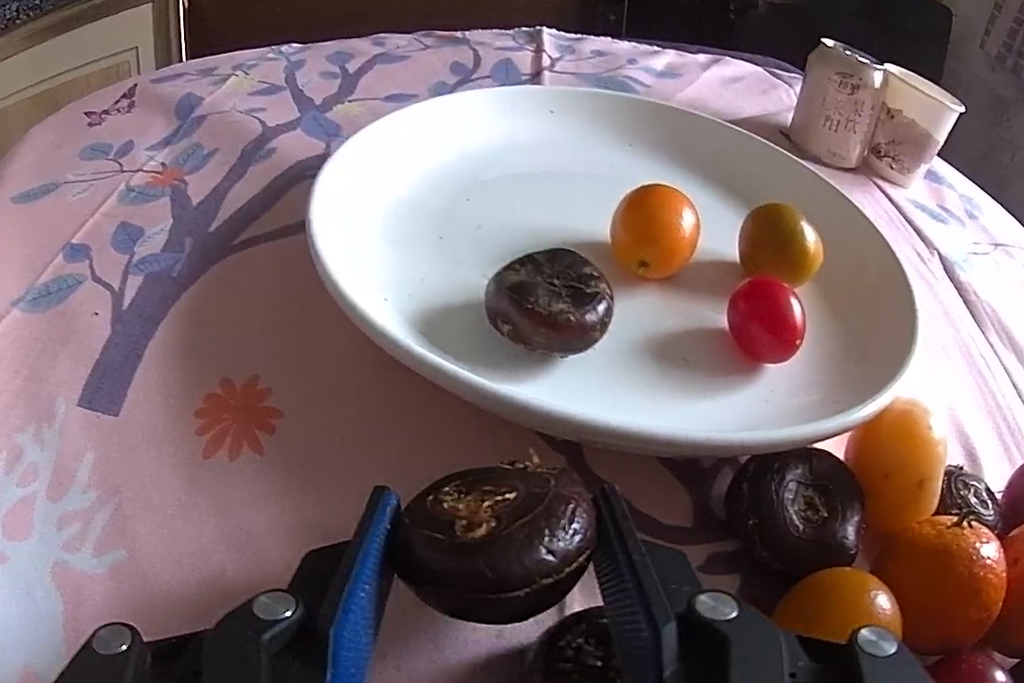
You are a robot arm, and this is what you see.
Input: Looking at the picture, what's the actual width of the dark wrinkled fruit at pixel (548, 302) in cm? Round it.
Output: About 4 cm, judging by the image.
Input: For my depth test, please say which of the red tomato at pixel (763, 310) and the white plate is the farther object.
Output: The white plate sits farther back.
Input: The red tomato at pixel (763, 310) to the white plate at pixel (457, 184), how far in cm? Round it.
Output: ~15 cm
